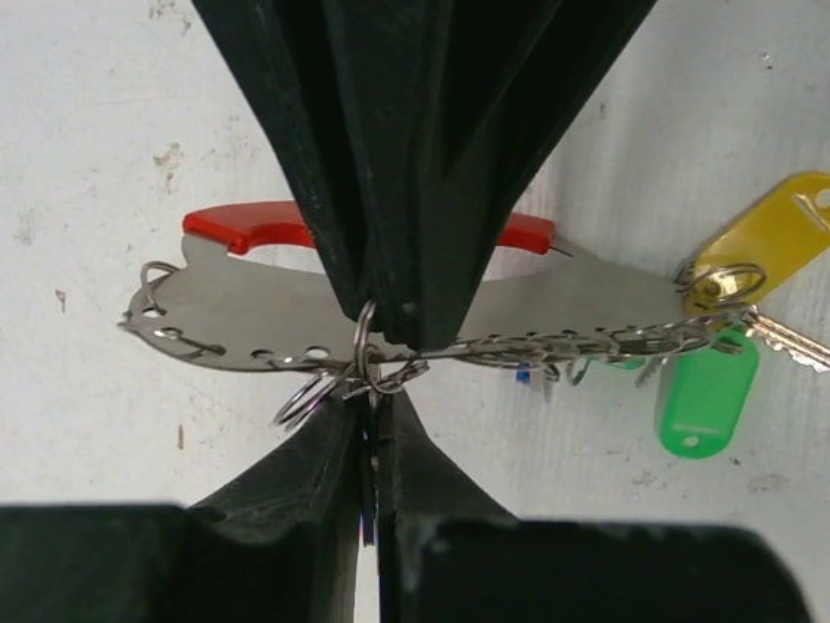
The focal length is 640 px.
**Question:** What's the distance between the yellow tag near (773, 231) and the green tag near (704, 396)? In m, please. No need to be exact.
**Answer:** Around 0.05 metres

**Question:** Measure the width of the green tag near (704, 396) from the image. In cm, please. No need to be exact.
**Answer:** Around 2 centimetres

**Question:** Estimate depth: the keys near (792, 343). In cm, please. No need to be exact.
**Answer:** Around 19 centimetres

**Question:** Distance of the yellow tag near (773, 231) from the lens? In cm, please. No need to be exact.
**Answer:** Around 19 centimetres

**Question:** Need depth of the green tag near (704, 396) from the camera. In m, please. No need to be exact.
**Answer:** Around 0.19 metres

